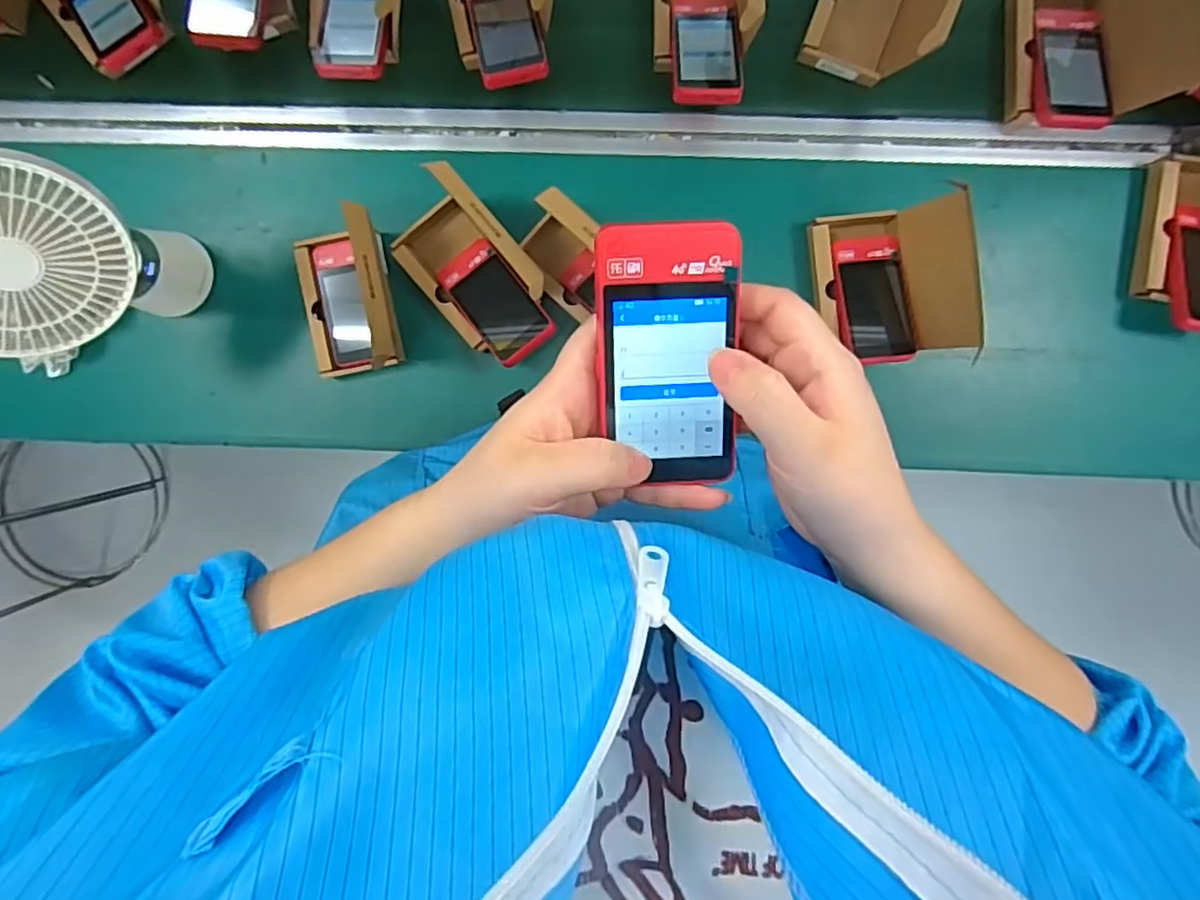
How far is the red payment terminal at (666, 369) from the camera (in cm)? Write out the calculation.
Opposite edges: (668, 223), (668, 483)
Real size ~ 11.8 cm
Size in pixels = 483 - 223 = 260 px
Focal length ~ 670 px
Depth = focal length * real size / size in pixels = 670 * 11.8 / 260 = 30.4 cm
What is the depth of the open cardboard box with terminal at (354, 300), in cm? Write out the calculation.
Opposite edges: (342, 203), (375, 369)
Real size ~ 15.2 cm
Size in pixels = sqrt((375 - 342)**2 + (369 - 203)**2) = 169 px
Depth = focal length * real size / size in pixels = 670 * 15.2 / 169 = 60.3 cm
